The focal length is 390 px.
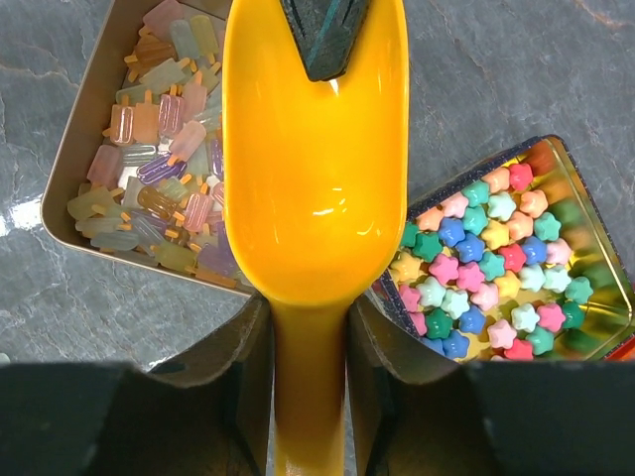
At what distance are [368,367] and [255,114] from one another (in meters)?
0.097

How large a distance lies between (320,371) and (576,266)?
308 millimetres

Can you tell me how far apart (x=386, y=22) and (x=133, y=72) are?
211mm

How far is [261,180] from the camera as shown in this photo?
137 millimetres

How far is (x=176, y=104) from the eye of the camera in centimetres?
26.9

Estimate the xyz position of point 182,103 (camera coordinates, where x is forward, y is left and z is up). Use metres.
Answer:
(0.271, 0.094, 0.095)

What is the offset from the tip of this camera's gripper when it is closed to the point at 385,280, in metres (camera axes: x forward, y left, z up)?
(0.108, -0.048, -0.006)

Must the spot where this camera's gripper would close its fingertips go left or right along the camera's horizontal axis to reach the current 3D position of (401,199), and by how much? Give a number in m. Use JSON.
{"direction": "right", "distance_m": 0.029}

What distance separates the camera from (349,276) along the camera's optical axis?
122mm

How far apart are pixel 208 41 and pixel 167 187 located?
0.111 m

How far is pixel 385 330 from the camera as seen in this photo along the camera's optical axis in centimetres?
10.0

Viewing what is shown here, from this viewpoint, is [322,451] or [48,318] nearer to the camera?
[322,451]

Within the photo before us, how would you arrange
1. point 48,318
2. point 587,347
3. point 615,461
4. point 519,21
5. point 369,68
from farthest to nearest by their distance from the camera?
point 519,21
point 587,347
point 48,318
point 369,68
point 615,461

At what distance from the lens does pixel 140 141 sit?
26.5 cm

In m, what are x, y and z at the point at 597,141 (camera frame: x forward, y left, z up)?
(0.352, -0.259, 0.090)

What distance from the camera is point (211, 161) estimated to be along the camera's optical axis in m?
0.274

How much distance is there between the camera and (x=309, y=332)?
12.0 centimetres

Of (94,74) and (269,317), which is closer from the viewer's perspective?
(269,317)

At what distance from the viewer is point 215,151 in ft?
0.899

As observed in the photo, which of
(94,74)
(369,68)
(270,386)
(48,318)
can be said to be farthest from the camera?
(48,318)

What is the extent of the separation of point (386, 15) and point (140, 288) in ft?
0.776

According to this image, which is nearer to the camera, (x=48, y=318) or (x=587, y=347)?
(x=48, y=318)

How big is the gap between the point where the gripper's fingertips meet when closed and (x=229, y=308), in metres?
0.154

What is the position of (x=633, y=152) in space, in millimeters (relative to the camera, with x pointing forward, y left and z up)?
(360, -298, 82)

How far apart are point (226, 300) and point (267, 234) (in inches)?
6.56

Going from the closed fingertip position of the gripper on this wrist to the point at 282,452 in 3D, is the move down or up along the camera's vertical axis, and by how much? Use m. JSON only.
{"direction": "down", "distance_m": 0.051}

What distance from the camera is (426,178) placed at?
1.043 feet
